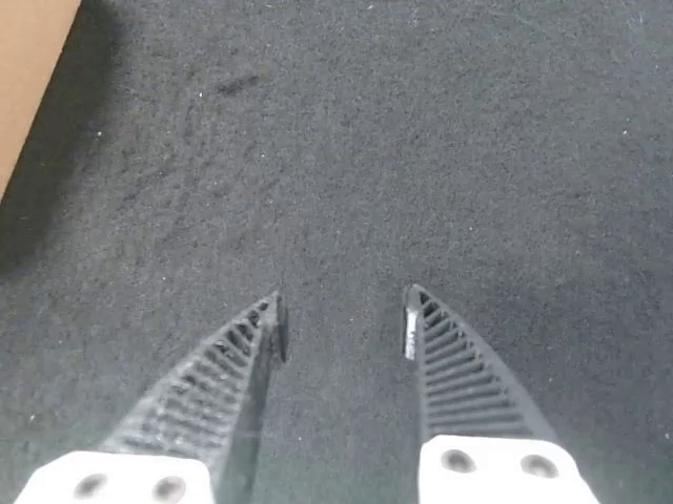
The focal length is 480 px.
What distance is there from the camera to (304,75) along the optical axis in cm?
21.6

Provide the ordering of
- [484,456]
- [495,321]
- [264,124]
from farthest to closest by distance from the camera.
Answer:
[264,124], [495,321], [484,456]

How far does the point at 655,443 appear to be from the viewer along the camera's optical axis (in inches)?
6.60

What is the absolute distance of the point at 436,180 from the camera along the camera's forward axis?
198mm

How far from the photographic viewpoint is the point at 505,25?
216 millimetres

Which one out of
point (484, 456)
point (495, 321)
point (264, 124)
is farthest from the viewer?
point (264, 124)

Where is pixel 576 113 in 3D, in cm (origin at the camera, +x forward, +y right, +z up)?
(20.2, 10.3, 5.6)

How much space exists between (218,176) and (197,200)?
0.013 meters

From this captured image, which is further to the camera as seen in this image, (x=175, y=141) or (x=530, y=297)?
(x=175, y=141)

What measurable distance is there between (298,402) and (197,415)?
9.8 centimetres

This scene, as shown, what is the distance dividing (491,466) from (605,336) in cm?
12.6

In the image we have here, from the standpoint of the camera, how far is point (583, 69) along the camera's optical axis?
0.680 feet

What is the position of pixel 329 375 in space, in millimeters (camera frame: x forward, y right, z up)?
(181, -1, -49)

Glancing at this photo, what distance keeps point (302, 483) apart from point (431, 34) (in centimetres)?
19.6

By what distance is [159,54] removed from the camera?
22.5cm

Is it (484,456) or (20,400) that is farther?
(20,400)

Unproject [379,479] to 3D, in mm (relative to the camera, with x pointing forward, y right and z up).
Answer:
(171, 17, -83)

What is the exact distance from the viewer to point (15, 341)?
192mm

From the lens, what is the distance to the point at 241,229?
0.651ft

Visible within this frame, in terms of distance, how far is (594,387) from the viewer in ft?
0.570

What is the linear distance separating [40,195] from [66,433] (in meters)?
0.101

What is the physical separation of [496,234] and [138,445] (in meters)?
0.153

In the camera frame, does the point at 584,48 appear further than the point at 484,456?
Yes
